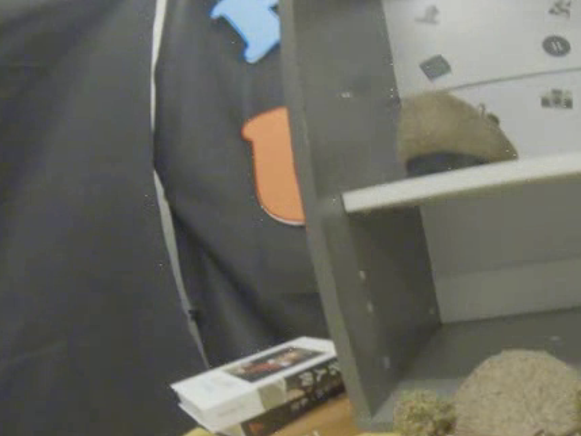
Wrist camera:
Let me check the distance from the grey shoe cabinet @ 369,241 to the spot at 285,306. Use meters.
0.586m.
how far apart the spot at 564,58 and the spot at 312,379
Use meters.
0.651m.
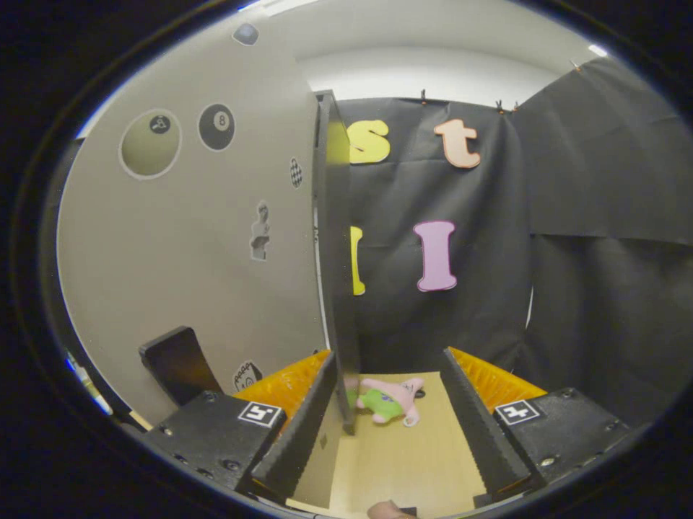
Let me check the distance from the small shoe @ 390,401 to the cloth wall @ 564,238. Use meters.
0.926m.
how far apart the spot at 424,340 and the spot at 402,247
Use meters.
0.503m.
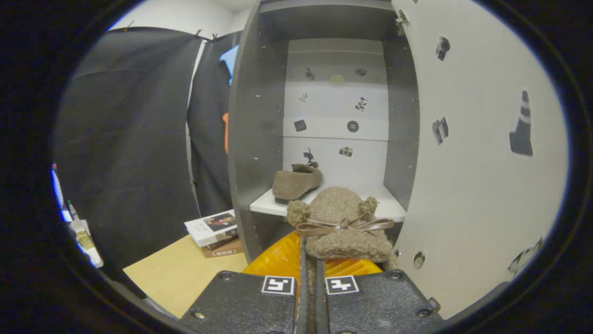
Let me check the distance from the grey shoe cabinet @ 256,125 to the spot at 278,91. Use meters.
0.196m.
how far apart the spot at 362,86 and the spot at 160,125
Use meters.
1.057m.
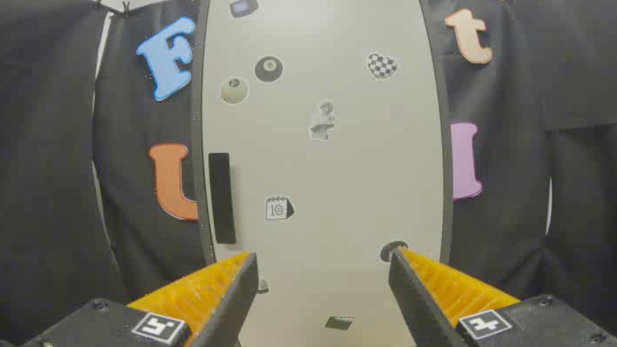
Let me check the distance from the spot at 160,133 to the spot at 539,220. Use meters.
1.684m.
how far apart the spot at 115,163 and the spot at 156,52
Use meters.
0.608m.
